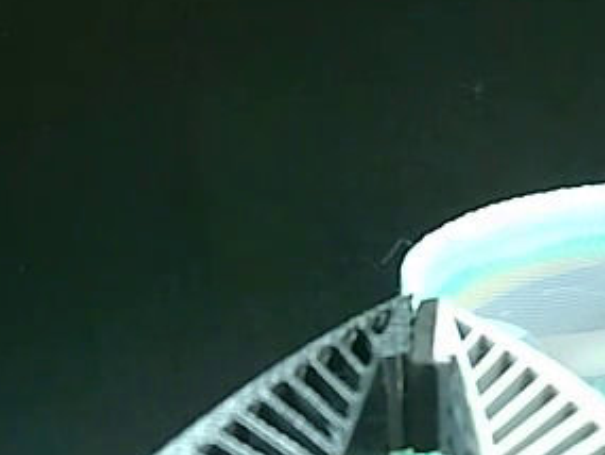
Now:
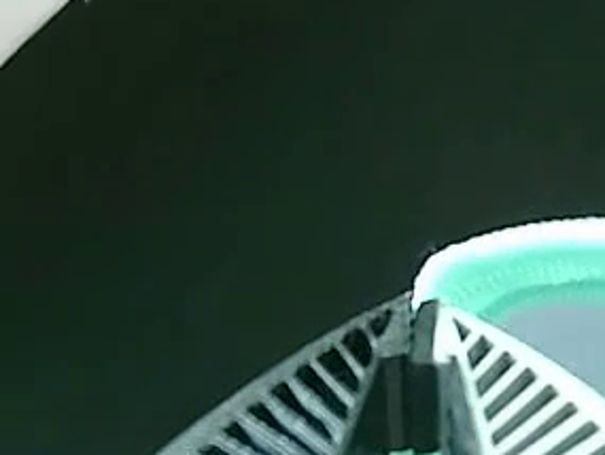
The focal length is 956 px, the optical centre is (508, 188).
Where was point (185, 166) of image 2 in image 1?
out of view
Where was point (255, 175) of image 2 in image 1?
[525, 4]
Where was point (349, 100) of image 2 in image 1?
out of view
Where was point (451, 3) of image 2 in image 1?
out of view
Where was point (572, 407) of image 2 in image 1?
on the gripper
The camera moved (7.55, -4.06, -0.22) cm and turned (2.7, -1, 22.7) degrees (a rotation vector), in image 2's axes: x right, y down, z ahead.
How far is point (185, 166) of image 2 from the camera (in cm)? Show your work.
In image 1: out of view, so can't triangulate
Estimated depth ~ 33.2 cm
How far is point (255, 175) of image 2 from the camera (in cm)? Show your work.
In image 1: (525, 4)
Lens distortion: small
Corrected for the turn = (525, 4) rotated by (-2.7, 1, -22.7) degrees = (478, 54)
Shift in x = 478 - 255 = 223 px
Pixels from centre = 478 - 508 = -30 px
Depth = (focal length * move right - pixels from centre * move ahead) / shift = (956 * 7.55 - (-30) * (-0.22)) / 223 = (7217.8 - 6.6) / 223 = 7211.2 / 223 = 32.3 cm
